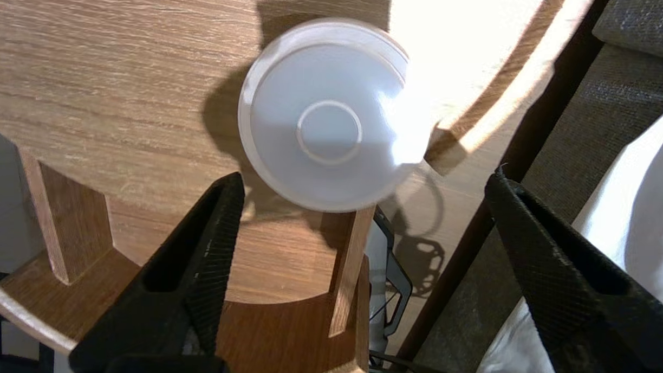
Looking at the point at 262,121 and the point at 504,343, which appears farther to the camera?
the point at 504,343

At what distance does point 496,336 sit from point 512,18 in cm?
59.3

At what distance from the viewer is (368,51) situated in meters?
0.129

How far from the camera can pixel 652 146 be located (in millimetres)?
424

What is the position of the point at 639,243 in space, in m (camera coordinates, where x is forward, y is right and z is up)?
(0.420, 0.371, -0.068)

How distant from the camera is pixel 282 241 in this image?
0.365 metres

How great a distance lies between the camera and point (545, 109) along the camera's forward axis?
2.408 feet

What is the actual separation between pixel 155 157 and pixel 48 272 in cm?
21.0

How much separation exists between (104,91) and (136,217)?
0.649ft

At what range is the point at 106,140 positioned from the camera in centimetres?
22.2

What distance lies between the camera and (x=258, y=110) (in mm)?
141

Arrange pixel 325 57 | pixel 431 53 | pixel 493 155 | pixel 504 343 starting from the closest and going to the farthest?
1. pixel 325 57
2. pixel 431 53
3. pixel 504 343
4. pixel 493 155

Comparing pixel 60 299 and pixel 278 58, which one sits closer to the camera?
pixel 278 58

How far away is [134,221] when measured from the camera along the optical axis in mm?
372

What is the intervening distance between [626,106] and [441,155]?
0.460 metres

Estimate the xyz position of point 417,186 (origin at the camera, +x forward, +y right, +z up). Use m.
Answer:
(0.845, 0.207, 0.000)

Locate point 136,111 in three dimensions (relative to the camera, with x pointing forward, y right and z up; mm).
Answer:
(211, -119, 46)

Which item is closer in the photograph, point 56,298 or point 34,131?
point 34,131

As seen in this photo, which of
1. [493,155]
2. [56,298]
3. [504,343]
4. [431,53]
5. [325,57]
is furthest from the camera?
[493,155]

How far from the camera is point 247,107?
14.5 cm

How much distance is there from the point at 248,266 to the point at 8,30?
10.76 inches

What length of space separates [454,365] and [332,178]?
740 millimetres

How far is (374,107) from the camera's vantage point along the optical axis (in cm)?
13.4
